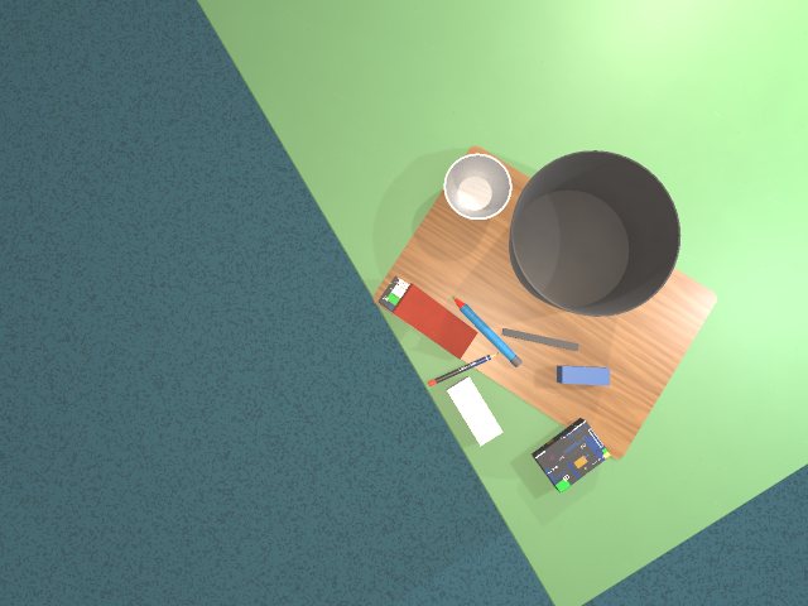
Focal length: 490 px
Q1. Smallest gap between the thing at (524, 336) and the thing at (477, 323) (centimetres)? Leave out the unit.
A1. 0.6

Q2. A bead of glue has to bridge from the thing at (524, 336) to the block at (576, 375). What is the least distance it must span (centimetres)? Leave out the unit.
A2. 2.3

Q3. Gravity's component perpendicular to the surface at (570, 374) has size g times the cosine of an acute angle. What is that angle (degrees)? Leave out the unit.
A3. 0

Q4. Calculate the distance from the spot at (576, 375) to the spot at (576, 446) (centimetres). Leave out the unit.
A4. 10.3

